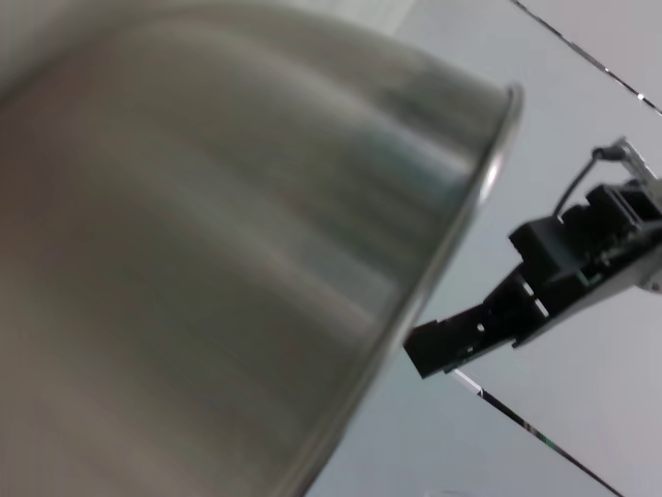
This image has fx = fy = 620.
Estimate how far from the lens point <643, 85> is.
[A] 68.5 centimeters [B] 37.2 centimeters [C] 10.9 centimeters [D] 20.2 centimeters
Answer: [A]
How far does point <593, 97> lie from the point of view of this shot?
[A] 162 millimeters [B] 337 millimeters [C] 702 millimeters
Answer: [C]
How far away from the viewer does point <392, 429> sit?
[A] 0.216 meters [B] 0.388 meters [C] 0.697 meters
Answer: [C]
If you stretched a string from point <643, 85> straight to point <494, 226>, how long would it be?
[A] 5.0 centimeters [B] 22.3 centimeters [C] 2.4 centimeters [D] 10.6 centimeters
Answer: [B]
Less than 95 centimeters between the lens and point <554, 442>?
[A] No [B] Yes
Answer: [B]
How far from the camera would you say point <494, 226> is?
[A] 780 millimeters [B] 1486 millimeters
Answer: [A]
